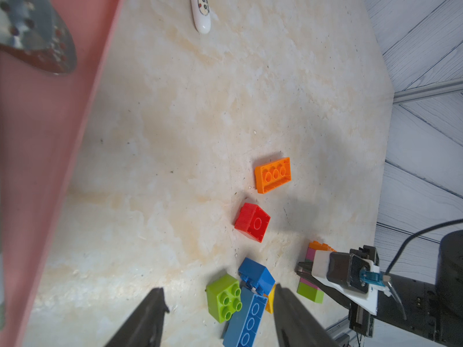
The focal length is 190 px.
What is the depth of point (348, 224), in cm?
47.2
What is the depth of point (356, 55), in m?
0.434
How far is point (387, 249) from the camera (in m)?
0.645
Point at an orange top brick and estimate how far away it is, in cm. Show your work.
Pixel: (273, 175)
Edges: (269, 163), (277, 186)
Size in the image = √((277 - 269)² + (186 - 163)²) = 24 px
Physical size ≈ 3.2 cm
Depth = focal length · physical size / size in the image = 190 · 3.2 / 24 = 25.3 cm
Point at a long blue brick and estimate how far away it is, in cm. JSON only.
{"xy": [242, 330], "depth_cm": 21.5}
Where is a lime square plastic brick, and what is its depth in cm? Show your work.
Pixel: (222, 291)
Edges: (207, 300), (240, 295)
Size in the image = √((240 - 207)² + (300 - 295)²) = 33 px
Physical size ≈ 3.4 cm
Depth = focal length · physical size / size in the image = 190 · 3.4 / 33 = 19.6 cm
